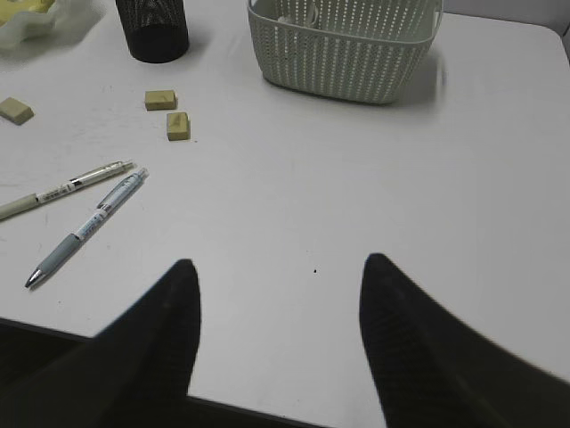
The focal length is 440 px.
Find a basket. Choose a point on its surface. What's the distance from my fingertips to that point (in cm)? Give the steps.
Where the fingertips would meet: pixel (282, 289), depth ≈ 12.1 cm
Basket: pixel (342, 53), depth ≈ 45.4 cm
Forward = object depth - fingertip depth = 45.4 - 12.1 = 33.3 cm
Right of the fingertips ≈ 5.9 cm
Down from the fingertips ≈ -17.4 cm
Straight-line distance = √(forward² + right² + down²) = √(33.3² + 5.9² + (-17.4)²) = 38.0 cm
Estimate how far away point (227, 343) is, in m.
0.335
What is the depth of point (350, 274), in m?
0.373
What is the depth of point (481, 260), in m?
0.385
